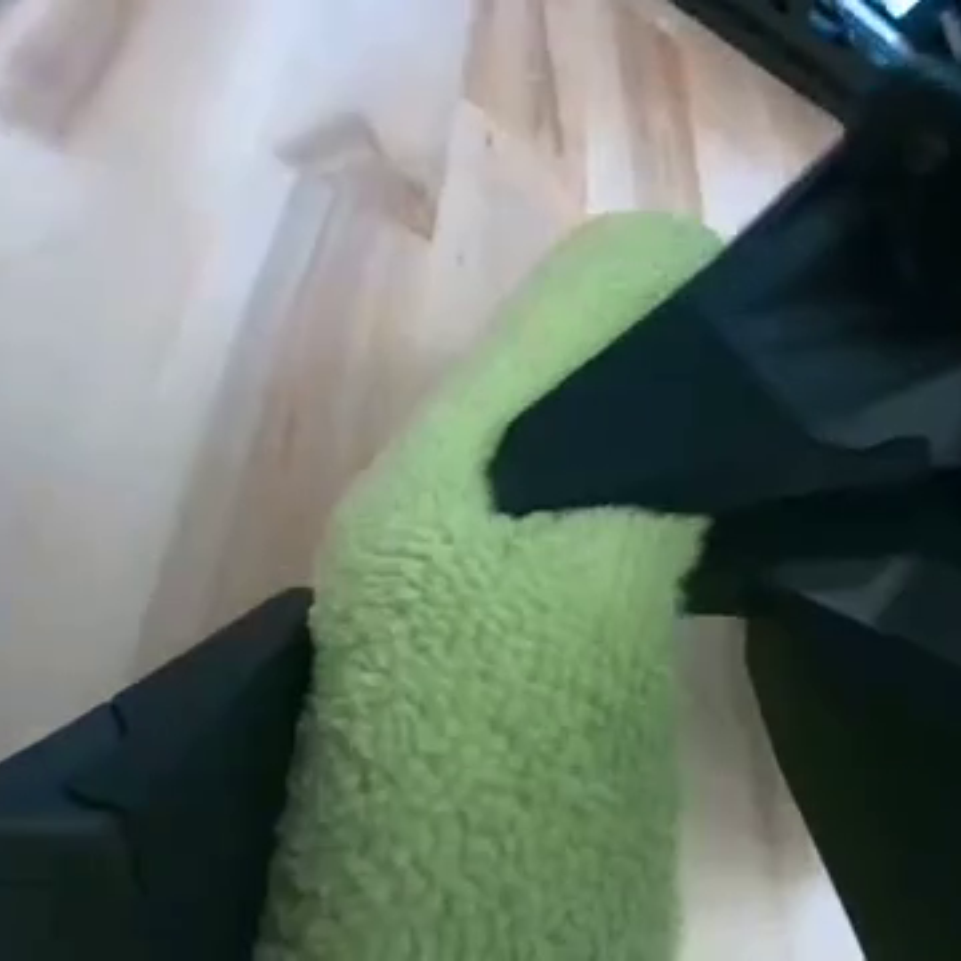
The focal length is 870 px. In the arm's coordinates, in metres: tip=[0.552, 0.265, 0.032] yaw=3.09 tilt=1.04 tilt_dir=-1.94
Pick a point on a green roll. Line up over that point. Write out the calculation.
Green roll: pixel (457, 775)
Spot straight below the gripper: (557, 628)
Offset right in the picture: about -0.017 m
Offset up in the picture: about -0.022 m
Picture right, in the arm's axes = (cos(yaw), sin(yaw)) = (cos(3.09), sin(3.09)) = (-0.999, 0.052)
Picture up, in the arm's axes = (-sin(yaw), cos(yaw)) = (-0.052, -0.999)
Move = offset right * picture right + offset up * picture up = -0.017 * (-0.999, 0.052) + (-0.022) * (-0.052, -0.999) = (0.018, 0.021) m
New position = tip + move = (0.552, 0.265) + (0.018, 0.021) = (0.570, 0.286) m
Distance to move = sqrt(0.018^2 + 0.021^2) = 0.028 m
Lined up to begin with (within 0.02 m)? 0.028 >= 0.02, so no
